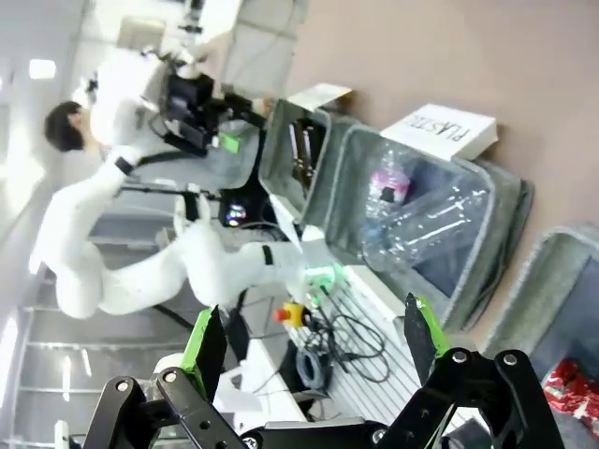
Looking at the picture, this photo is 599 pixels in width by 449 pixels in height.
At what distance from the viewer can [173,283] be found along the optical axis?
0.729m

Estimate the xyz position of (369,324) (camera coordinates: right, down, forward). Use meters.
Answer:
(0.166, 0.198, 0.724)

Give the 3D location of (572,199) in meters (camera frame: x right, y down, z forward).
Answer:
(0.300, -0.038, 0.279)

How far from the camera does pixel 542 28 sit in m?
0.275

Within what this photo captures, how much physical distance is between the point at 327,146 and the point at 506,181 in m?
0.314

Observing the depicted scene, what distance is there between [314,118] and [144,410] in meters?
0.668

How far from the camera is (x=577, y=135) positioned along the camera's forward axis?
0.265 meters

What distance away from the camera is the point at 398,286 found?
46.5cm

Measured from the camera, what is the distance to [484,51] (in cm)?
36.2

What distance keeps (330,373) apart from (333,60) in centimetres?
77.7

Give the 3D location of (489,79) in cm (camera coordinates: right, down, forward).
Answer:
(25.5, -20.3, 36.3)

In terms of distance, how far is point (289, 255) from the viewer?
0.816 meters

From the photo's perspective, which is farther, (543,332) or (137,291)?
(137,291)

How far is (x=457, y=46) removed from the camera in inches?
15.76

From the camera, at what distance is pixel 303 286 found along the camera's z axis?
0.869 meters

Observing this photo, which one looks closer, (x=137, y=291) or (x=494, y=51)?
(x=494, y=51)

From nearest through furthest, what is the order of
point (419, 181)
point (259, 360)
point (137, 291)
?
point (419, 181) < point (137, 291) < point (259, 360)

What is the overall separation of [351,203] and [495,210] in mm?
272

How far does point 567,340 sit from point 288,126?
0.681m

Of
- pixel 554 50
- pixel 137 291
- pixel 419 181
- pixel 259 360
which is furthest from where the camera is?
pixel 259 360

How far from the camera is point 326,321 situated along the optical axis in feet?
2.790

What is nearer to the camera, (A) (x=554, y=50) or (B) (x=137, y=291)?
(A) (x=554, y=50)

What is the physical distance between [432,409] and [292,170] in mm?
729
